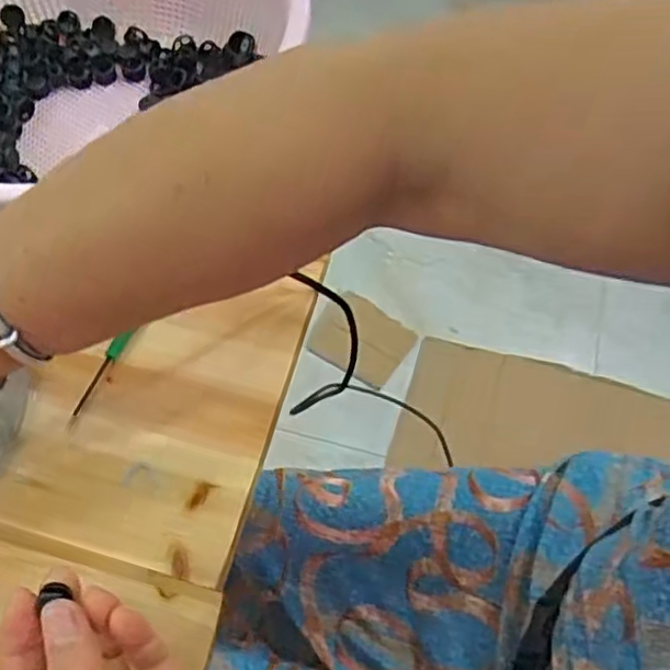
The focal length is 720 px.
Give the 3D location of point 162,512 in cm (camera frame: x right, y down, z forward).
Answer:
(-9.2, 9.4, 36.8)

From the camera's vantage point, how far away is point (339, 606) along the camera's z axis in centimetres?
62.5

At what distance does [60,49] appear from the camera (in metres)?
0.518

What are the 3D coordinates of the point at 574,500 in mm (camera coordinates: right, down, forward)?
(175, 125, 553)

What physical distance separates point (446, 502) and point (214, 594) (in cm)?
30.1

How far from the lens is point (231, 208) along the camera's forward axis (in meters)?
0.246

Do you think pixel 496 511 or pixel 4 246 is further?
pixel 496 511

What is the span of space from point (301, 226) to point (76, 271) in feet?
0.266

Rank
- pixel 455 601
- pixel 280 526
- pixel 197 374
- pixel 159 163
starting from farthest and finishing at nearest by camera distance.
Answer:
pixel 280 526, pixel 455 601, pixel 197 374, pixel 159 163

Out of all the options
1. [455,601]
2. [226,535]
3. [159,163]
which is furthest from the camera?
[455,601]

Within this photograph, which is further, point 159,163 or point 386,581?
point 386,581

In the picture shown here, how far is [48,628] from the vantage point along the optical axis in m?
0.252

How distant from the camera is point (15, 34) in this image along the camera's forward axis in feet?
1.688

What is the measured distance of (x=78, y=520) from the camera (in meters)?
0.363

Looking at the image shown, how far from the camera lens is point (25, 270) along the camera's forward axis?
0.807 ft

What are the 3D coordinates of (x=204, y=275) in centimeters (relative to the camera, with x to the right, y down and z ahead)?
(-4.9, -2.2, 26.7)

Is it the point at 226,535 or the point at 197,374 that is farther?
the point at 197,374

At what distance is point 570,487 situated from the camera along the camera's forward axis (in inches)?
22.49

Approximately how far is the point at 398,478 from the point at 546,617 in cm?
22.0

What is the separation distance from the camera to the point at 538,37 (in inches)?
9.50

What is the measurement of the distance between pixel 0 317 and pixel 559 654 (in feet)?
1.172

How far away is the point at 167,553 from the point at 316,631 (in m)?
0.313

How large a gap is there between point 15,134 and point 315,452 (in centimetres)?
83.7
